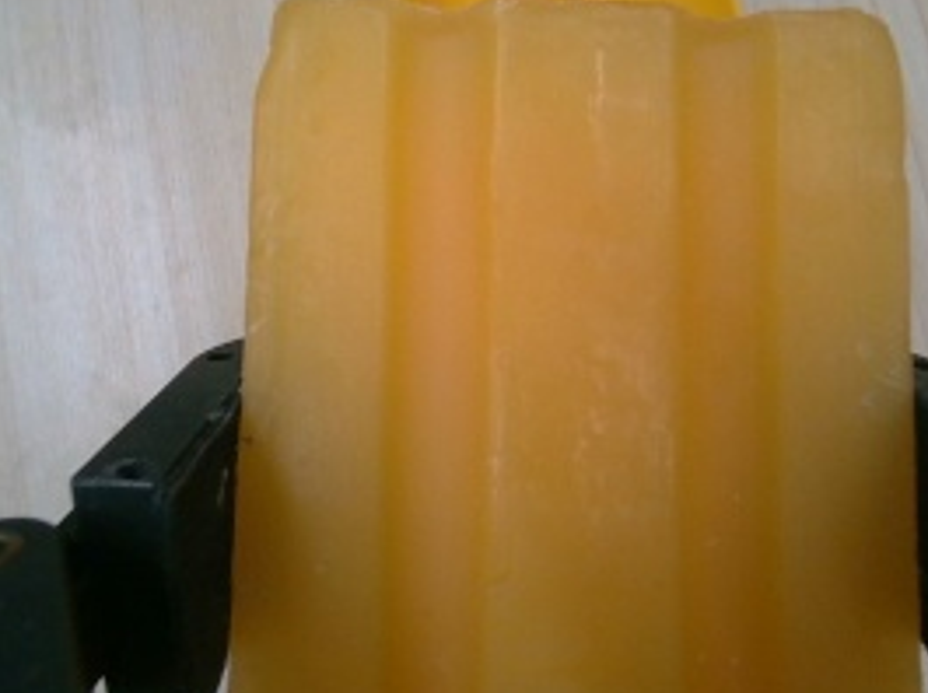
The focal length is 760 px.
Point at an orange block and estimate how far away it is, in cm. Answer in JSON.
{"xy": [565, 376], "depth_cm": 7.3}
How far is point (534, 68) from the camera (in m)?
0.076
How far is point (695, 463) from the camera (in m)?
0.075
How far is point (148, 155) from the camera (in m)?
0.200
